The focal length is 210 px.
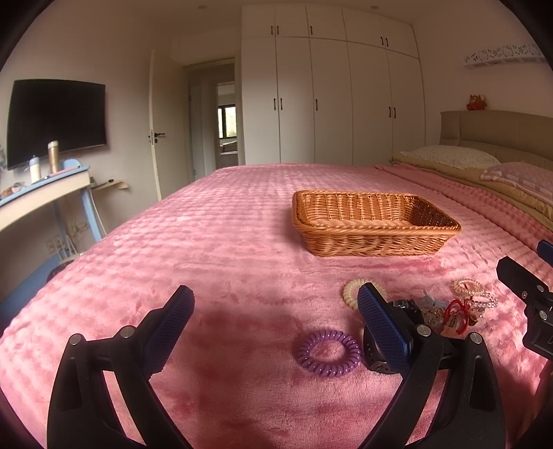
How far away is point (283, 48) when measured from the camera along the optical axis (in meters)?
1.588

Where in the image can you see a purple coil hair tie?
[328,352]

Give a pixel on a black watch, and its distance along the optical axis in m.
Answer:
(376, 361), 0.129 m

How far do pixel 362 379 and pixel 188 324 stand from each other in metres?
0.169

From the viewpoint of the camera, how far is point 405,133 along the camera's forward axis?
187.8cm

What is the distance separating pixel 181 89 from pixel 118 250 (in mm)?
2873

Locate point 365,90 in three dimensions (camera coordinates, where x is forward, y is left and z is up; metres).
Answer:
(1.733, -0.932, 1.444)

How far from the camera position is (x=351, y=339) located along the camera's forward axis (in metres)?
0.165

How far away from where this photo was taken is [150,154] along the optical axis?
1.849 m

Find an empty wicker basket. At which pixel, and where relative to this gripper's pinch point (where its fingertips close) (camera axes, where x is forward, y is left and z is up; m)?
[373,241], offset (0.149, -0.138, 0.016)

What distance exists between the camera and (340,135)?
1948 mm

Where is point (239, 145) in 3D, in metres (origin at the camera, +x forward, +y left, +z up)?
(2.348, 0.432, 0.983)

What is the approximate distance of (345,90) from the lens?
1751 millimetres

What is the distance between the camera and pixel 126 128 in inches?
57.13

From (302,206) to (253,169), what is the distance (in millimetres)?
882

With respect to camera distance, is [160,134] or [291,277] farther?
[160,134]

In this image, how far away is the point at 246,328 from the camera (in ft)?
0.616

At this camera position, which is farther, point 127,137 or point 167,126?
point 167,126

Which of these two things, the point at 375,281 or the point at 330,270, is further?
the point at 330,270

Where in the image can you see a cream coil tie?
(351, 294)

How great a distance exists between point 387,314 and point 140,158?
2266mm
